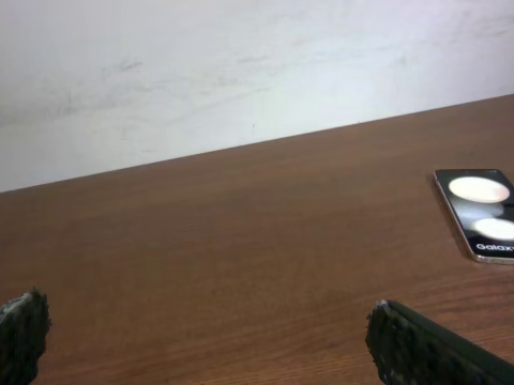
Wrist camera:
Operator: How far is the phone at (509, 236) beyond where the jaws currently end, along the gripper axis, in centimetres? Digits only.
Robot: 20.5
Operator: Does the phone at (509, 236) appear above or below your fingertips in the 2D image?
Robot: above
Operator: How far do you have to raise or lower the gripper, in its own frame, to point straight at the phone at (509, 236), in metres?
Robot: down 0.108
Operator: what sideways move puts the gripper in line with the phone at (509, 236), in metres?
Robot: right 0.278
